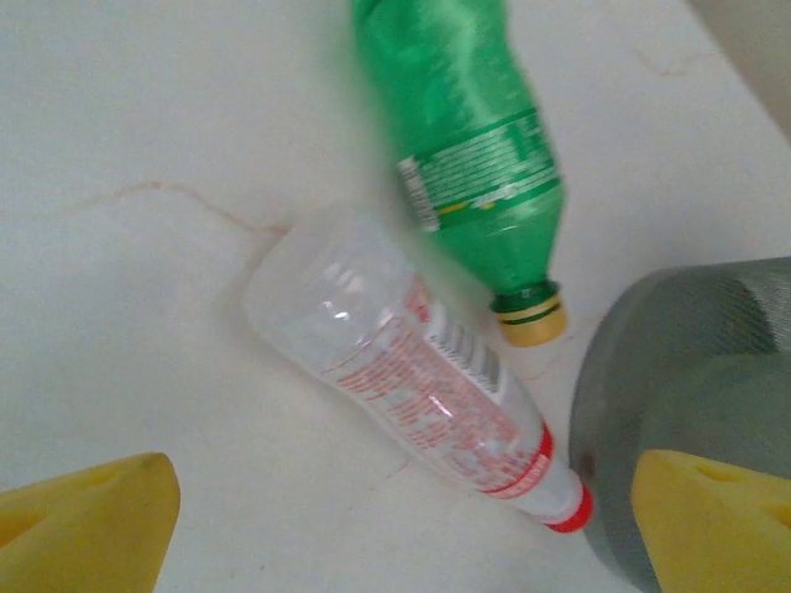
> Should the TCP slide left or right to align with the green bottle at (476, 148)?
Right
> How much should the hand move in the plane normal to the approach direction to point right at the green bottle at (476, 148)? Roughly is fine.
Right by 0.03m / up by 0.04m
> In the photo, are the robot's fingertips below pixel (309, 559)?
No
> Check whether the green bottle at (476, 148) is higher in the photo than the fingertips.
Yes
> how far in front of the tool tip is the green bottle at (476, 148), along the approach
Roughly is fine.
About 0.11m
